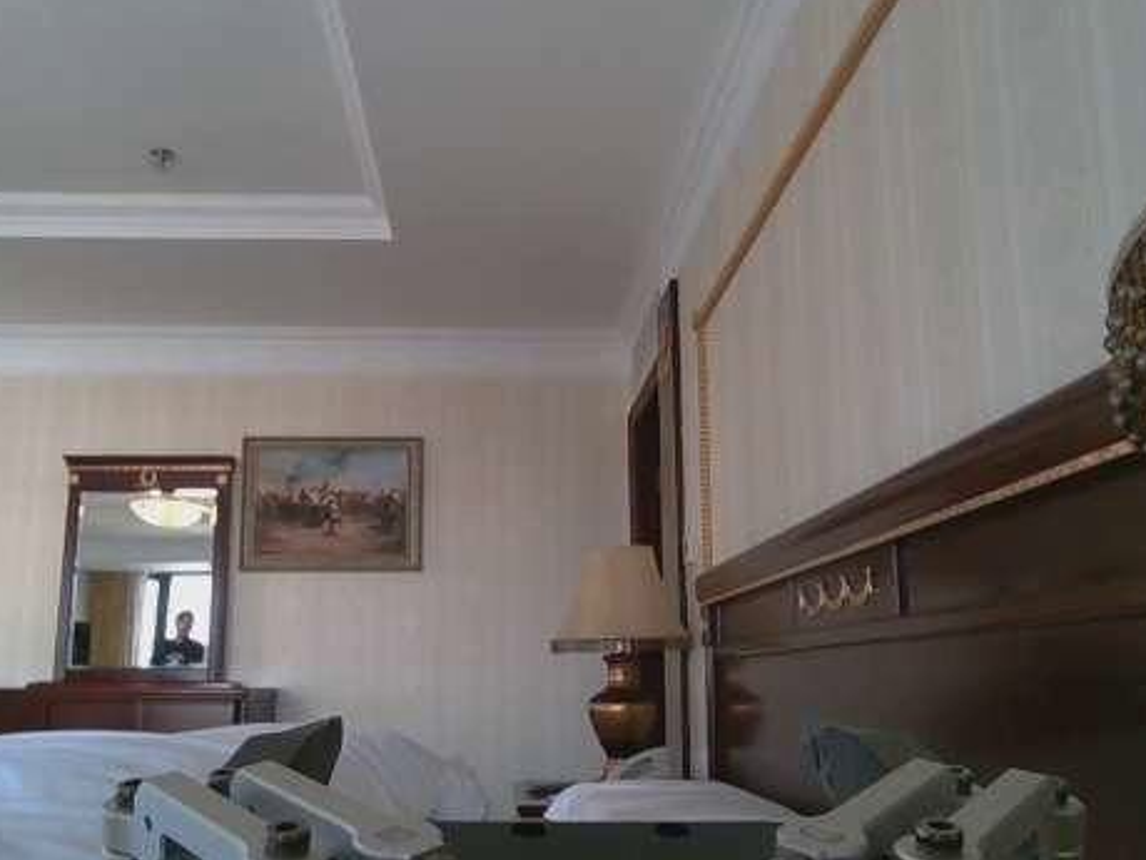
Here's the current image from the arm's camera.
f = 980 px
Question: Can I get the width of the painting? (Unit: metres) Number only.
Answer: 0.79

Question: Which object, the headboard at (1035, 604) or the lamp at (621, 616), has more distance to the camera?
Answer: lamp

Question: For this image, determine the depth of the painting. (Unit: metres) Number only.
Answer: 4.31

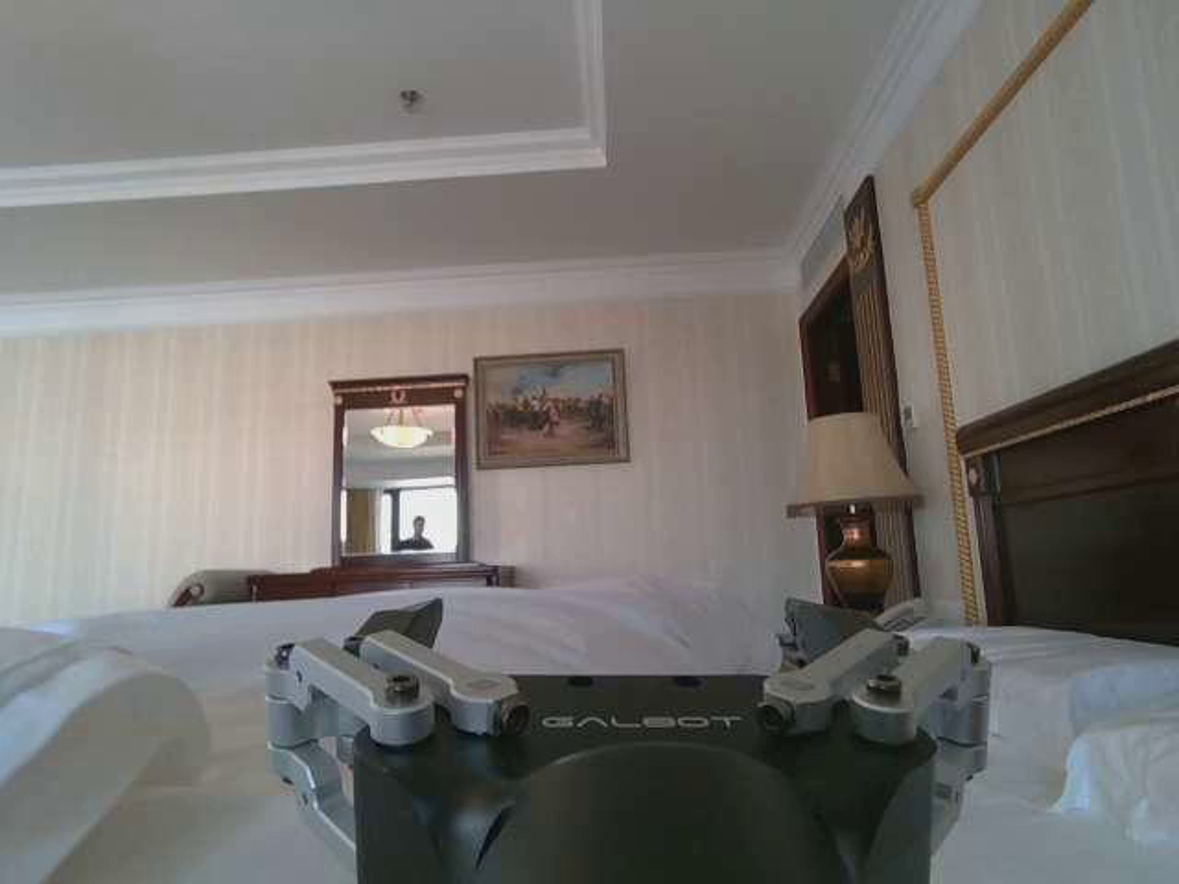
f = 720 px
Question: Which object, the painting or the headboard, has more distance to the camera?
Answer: painting

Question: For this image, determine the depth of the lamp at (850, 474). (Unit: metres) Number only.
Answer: 2.27

